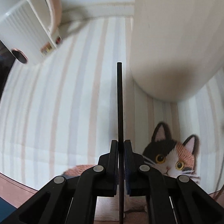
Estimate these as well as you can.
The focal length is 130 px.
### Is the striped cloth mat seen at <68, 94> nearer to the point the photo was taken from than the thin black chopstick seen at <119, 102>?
No

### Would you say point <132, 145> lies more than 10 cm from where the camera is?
Yes

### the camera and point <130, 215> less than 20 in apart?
Yes

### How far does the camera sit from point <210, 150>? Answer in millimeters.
The distance from the camera to point <210, 150> is 181 mm.

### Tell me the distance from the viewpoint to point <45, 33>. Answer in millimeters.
The camera sees point <45, 33> at a depth of 233 mm.

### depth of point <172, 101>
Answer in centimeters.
From the lens, point <172, 101> is about 21 cm away.

